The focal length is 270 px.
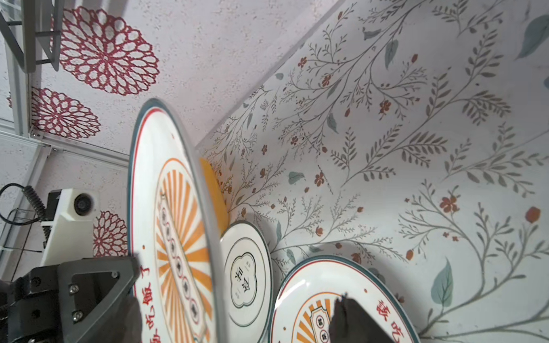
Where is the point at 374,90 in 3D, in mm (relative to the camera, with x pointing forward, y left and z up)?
(323, -112, 87)

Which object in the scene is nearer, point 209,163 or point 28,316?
point 28,316

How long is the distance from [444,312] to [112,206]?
841mm

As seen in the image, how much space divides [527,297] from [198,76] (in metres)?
0.561

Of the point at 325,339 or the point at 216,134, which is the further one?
the point at 216,134

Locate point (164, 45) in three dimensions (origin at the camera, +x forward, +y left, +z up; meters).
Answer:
(0.493, 0.215, 0.229)

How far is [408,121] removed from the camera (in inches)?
11.16

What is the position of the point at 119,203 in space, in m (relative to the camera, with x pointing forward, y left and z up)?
(0.802, 0.489, -0.093)

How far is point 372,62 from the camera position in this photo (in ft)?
1.094

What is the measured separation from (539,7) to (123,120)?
0.748m

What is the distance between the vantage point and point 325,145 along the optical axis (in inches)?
14.22

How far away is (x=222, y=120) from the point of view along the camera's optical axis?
0.653 meters

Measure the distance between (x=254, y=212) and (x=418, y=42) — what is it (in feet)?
0.990

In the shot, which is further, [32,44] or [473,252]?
[32,44]

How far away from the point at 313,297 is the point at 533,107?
244 millimetres

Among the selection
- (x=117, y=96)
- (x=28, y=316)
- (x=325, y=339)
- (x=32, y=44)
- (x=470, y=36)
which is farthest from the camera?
(x=117, y=96)

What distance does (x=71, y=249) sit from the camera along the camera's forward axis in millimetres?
243

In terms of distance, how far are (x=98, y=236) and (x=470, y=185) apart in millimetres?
849

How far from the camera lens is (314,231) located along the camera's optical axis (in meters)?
0.344

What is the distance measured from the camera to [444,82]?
0.873 ft

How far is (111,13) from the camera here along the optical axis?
42.6 centimetres

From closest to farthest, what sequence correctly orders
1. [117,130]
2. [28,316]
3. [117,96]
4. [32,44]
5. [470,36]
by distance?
[28,316], [470,36], [32,44], [117,96], [117,130]

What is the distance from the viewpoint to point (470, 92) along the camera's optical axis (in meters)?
0.248
